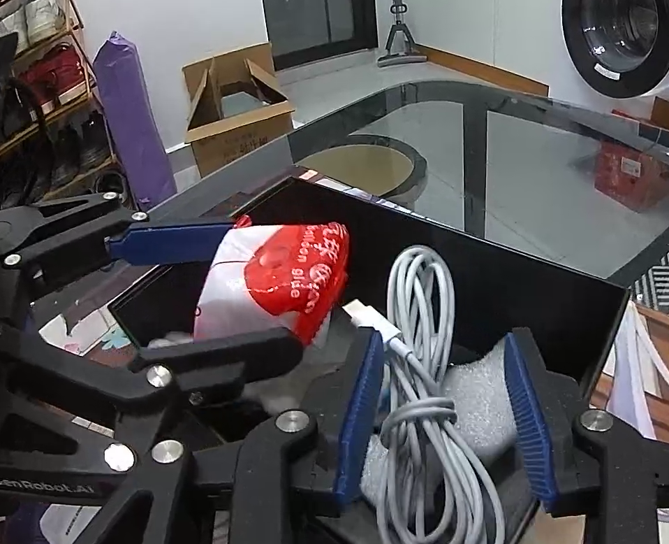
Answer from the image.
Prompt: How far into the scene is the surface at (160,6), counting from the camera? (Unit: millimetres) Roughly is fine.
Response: That's 1179 mm.

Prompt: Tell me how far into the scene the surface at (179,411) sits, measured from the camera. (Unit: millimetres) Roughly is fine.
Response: Close to 112 mm.

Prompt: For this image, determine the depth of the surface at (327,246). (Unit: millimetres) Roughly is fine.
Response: Depth: 160 mm.

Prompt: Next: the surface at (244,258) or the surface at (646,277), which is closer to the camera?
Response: It's the surface at (244,258).

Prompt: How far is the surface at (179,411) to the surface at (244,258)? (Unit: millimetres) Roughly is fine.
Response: About 65 mm apart.

